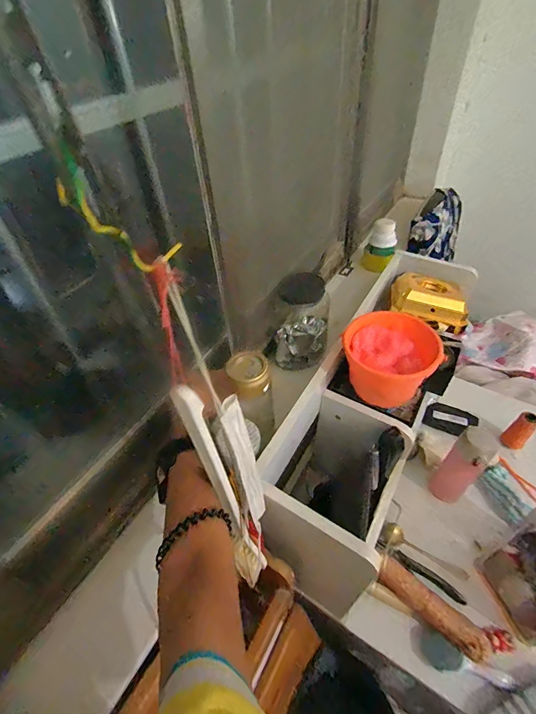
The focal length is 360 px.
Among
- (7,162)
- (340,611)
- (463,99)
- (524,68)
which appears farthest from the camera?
(463,99)

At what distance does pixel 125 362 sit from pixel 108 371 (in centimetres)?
2.6

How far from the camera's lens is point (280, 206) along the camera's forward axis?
853 millimetres

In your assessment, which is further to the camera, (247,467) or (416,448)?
(416,448)

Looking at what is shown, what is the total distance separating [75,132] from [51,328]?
25.3 cm

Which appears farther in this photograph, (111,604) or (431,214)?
(431,214)

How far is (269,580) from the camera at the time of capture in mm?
554

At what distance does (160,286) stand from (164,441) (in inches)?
14.07

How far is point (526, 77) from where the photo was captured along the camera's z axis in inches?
43.79

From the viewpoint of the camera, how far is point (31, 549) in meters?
0.44

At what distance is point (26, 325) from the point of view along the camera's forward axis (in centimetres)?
45.3

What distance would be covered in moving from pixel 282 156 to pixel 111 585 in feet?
2.83

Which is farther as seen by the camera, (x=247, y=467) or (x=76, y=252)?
(x=76, y=252)

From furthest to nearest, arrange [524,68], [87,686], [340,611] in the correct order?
[524,68], [340,611], [87,686]

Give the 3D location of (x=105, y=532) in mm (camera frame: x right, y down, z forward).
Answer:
(-218, 234, 481)

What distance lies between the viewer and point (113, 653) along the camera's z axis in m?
0.43

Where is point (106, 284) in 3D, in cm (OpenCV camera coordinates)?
(-23.5, -10.7, 50.3)

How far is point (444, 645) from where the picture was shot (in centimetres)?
63.3

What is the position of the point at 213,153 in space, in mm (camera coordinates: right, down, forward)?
(-119, -444, 746)

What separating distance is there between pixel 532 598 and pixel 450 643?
154 mm

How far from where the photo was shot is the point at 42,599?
1.405 ft

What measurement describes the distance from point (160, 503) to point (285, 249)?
0.64m

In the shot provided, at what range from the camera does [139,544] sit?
1.599 feet
